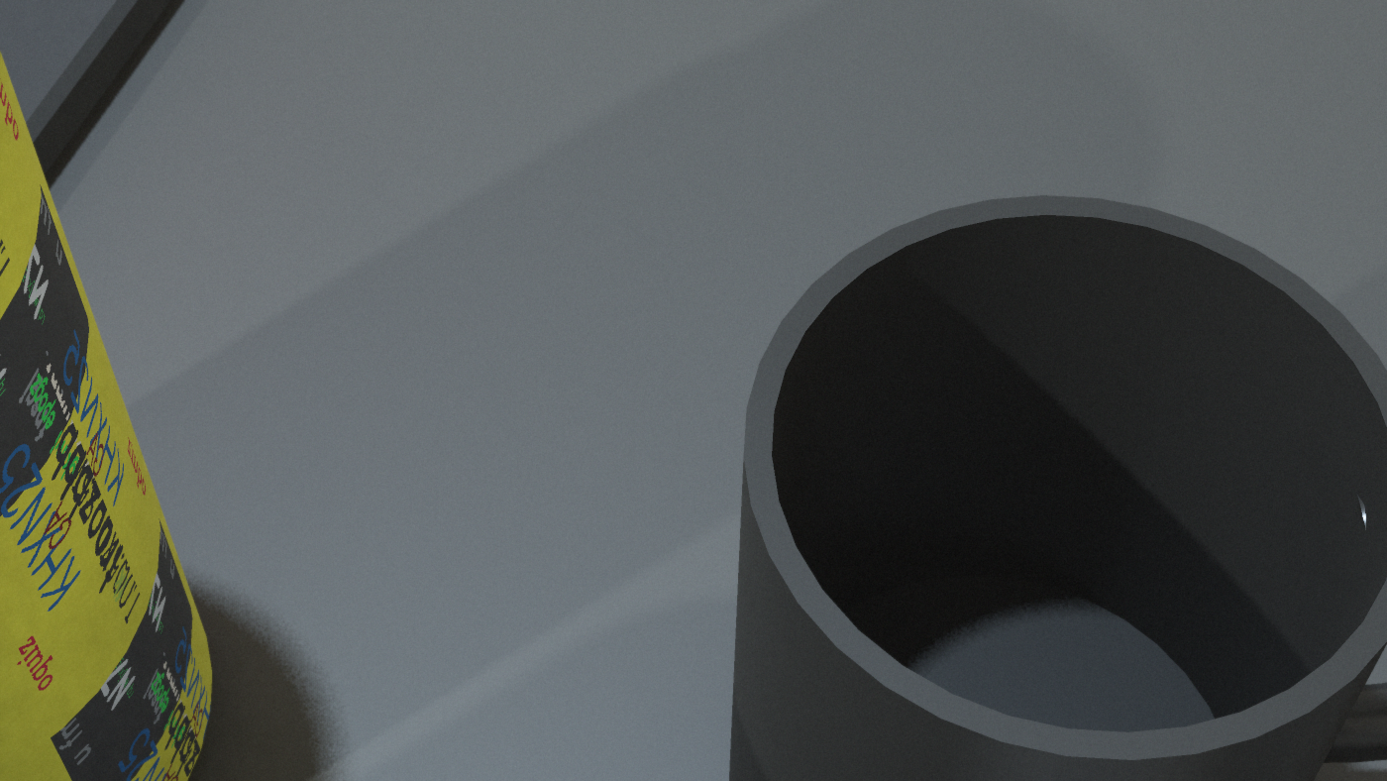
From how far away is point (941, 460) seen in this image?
0.287m

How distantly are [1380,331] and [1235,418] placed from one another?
9.5 centimetres

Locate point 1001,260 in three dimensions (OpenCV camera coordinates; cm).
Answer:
(3.6, -1.5, 25.4)

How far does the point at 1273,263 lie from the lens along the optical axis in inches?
9.62

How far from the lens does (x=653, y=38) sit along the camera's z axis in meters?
0.383

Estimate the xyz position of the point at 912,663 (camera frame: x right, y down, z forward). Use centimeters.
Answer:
(3.1, 3.9, 30.4)

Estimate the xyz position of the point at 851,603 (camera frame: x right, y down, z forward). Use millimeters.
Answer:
(23, 30, 308)

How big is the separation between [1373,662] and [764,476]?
0.065 metres

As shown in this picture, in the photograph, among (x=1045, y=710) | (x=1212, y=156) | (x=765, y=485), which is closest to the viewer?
(x=765, y=485)

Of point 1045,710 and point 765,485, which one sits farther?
point 1045,710

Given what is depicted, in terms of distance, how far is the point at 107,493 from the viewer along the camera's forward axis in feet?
0.802

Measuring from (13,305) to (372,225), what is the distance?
0.483 feet

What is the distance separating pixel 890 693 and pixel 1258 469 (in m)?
0.074

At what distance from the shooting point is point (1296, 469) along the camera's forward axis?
10.06 inches

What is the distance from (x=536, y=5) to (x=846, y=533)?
14.1 cm

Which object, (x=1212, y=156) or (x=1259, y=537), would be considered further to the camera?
(x=1212, y=156)

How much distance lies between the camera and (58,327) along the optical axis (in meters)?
0.224

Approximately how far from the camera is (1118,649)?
1.002 feet

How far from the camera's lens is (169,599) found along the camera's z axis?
27.3 centimetres

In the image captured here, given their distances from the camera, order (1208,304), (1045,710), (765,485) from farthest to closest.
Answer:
(1045,710), (1208,304), (765,485)

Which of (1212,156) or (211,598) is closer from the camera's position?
(211,598)

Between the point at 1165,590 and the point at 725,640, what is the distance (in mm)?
63

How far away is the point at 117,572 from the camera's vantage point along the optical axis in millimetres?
251
